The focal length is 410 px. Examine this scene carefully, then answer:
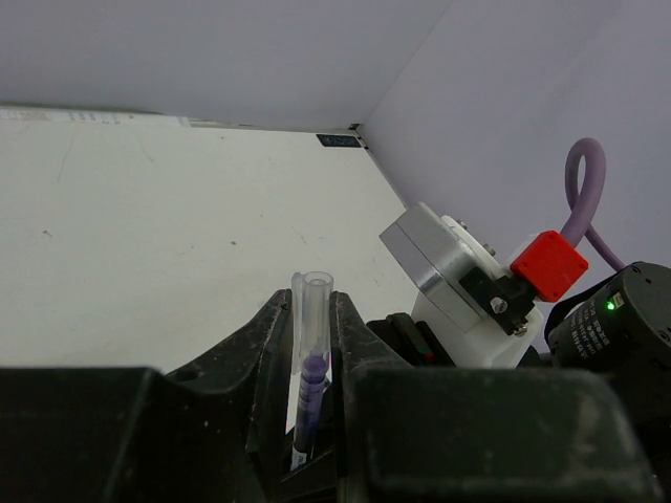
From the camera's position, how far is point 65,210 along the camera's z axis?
1.479ft

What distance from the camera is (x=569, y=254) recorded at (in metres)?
0.134

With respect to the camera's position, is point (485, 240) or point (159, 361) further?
point (485, 240)

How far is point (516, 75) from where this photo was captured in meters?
0.676

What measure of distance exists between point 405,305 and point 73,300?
1.454 feet

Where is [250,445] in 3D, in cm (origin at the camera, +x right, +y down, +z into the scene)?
(-1.2, 3.0, 6.4)

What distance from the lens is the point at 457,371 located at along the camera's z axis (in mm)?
35

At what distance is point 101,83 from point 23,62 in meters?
0.086

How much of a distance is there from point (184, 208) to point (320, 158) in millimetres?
303

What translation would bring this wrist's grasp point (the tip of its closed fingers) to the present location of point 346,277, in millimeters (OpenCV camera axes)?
(33, 15, 464)

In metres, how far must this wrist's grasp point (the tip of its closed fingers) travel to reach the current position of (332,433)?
0.078

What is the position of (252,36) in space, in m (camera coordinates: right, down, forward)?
(-0.110, -0.320, 0.596)

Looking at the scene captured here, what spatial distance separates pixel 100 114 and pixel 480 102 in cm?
61.3

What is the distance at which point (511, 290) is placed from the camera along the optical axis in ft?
0.453

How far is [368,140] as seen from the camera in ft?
3.023

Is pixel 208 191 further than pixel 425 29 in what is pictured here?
No

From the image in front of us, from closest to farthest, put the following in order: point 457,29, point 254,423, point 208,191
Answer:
point 254,423 < point 208,191 < point 457,29

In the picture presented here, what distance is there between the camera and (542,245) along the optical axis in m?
0.135

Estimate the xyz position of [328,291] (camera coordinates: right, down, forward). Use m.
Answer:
(0.000, 0.013, 0.142)

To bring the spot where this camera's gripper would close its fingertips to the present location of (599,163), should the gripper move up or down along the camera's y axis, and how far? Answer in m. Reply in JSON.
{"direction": "up", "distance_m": 0.052}

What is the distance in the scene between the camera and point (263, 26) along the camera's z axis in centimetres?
59.2

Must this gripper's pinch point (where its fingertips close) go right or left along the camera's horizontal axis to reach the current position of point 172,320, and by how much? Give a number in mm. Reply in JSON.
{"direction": "left", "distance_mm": 162}

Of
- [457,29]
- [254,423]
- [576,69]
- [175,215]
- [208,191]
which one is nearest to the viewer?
[254,423]

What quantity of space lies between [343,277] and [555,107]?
16.88 inches

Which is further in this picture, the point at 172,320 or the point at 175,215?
the point at 175,215

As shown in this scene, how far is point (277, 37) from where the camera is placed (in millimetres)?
620

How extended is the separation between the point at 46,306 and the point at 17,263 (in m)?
0.054
